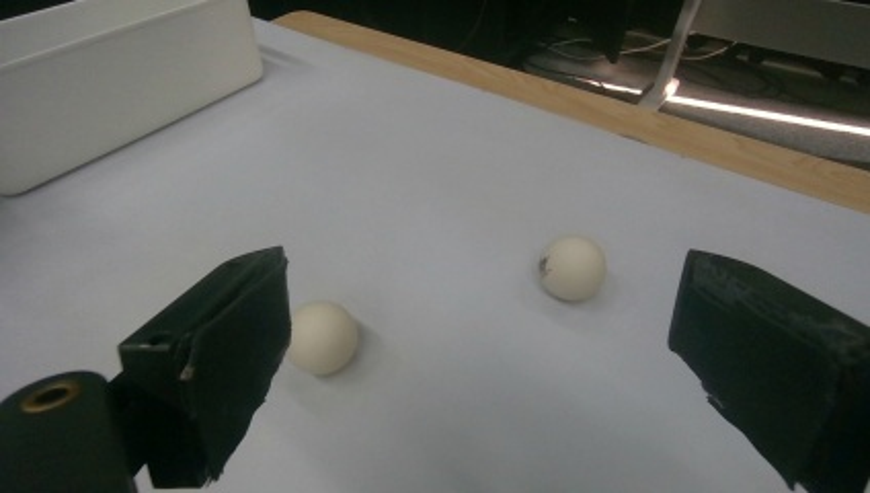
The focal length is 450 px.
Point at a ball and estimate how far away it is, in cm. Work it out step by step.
Position in the image: (325, 335)
Edges: (320, 375), (327, 303)
Size in the image = √((327 - 320)² + (375 - 303)²) = 72 px
Physical size ≈ 3.7 cm
Distance from the camera = focal length · physical size / size in the image = 450 · 3.7 / 72 = 23.1 cm
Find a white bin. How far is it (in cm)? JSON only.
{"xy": [115, 66], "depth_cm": 37.0}
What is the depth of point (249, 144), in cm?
40.9
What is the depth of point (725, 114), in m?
1.591
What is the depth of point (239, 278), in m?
0.071
